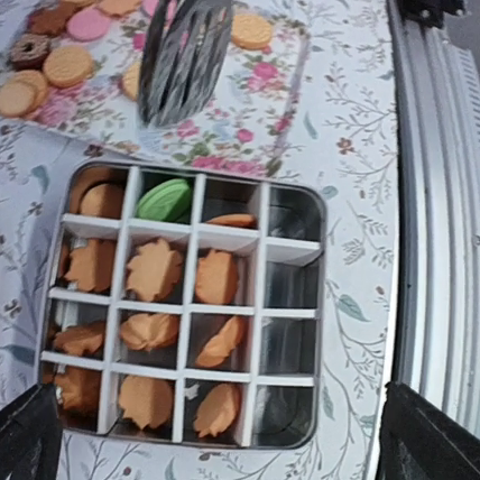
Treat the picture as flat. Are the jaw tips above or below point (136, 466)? Above.
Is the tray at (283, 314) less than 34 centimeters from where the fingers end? Yes.
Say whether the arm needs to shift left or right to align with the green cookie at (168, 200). Left.
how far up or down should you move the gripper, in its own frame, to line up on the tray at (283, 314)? 7.2 centimeters down.
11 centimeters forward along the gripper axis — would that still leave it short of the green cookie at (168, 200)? Yes.
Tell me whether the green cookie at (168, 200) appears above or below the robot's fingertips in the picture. Above.
